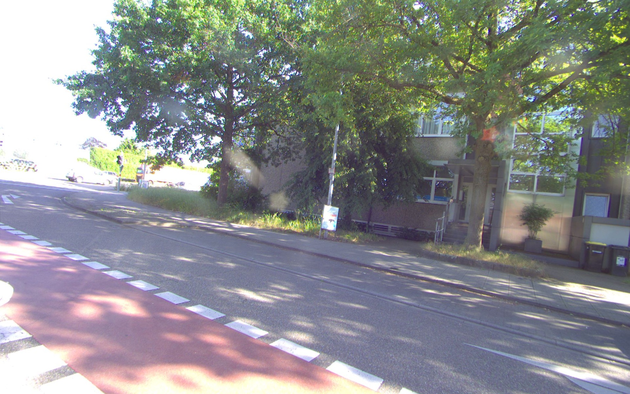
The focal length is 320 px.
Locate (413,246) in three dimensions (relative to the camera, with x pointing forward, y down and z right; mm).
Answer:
(13725, 1655, 4134)

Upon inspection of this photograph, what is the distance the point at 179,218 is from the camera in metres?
13.5

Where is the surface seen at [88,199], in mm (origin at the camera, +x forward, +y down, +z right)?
(17923, -353, -12614)

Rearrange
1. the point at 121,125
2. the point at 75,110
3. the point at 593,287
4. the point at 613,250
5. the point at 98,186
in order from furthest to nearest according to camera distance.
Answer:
1. the point at 98,186
2. the point at 121,125
3. the point at 75,110
4. the point at 613,250
5. the point at 593,287

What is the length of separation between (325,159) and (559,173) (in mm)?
11639

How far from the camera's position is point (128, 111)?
14729 mm

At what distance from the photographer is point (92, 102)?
1368 centimetres

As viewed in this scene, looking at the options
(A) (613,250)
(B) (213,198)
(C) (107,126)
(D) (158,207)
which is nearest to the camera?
(A) (613,250)

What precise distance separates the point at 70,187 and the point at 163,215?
19.1 m

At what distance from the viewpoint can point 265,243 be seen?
33.7ft

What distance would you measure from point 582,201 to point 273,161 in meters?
17.4

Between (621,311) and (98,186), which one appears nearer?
(621,311)

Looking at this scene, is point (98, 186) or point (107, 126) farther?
point (98, 186)

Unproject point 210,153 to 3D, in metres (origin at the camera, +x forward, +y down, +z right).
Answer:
(21.06, -3.27, -6.89)

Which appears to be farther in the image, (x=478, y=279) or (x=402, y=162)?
(x=402, y=162)

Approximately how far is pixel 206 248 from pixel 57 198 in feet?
45.8

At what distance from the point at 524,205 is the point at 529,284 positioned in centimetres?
770

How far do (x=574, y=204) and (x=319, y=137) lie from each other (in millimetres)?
12769

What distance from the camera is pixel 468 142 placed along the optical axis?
7.22 m

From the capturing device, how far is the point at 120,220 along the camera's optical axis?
11225 millimetres

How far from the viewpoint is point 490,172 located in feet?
34.1

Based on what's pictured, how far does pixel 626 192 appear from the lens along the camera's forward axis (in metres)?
14.6

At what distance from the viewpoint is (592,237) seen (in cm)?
1249
